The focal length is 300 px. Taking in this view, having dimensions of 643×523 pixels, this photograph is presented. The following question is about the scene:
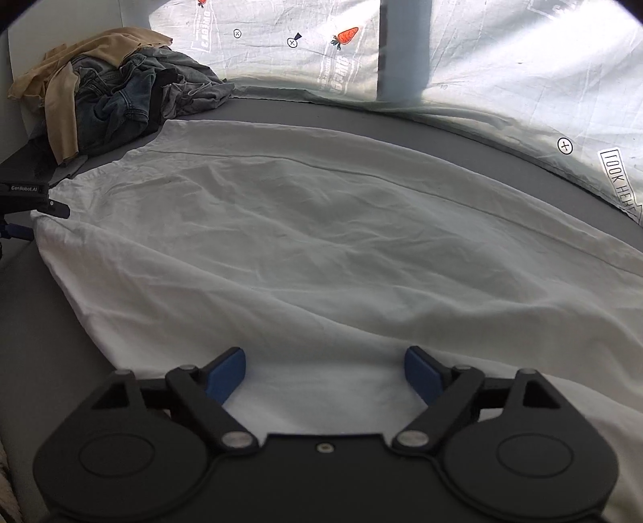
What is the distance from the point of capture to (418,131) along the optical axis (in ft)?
1.368

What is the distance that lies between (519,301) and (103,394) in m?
0.204

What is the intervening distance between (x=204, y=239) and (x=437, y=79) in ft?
1.446

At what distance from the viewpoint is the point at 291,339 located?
138 mm

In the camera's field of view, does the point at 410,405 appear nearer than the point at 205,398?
No

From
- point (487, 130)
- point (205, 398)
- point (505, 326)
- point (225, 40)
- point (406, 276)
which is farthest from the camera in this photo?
point (225, 40)

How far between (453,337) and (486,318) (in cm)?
2.2

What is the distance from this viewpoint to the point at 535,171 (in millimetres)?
352

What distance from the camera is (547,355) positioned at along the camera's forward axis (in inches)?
5.22

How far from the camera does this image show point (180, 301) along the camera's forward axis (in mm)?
150

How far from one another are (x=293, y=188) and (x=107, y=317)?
7.29 inches

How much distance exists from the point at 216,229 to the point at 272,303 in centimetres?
12.0

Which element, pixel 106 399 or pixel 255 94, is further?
pixel 255 94

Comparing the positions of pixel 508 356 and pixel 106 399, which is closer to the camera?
pixel 106 399

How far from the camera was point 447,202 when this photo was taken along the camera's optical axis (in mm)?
234

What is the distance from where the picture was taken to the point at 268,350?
137 millimetres

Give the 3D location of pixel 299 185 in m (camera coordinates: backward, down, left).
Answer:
(-0.258, -0.085, 0.026)

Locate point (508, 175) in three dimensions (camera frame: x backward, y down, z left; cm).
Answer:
(-33.3, -14.2, -24.4)

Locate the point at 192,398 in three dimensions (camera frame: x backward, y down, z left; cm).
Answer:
(-7.0, 3.1, 3.6)

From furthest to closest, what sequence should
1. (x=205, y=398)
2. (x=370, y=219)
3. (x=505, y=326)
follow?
1. (x=370, y=219)
2. (x=505, y=326)
3. (x=205, y=398)

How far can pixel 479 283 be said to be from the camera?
0.169 m

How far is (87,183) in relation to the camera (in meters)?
0.302
